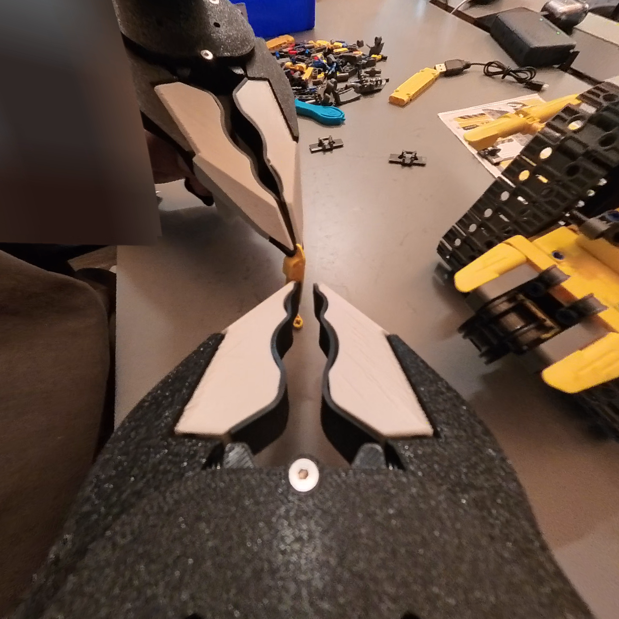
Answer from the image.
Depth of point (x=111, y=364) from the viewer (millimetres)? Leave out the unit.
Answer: 193
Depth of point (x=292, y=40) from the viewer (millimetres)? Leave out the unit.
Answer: 432
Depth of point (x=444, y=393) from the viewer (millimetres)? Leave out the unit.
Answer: 74
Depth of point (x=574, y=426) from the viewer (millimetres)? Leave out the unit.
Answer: 152
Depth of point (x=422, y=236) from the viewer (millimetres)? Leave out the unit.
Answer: 228
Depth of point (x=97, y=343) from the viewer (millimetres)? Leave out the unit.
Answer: 181
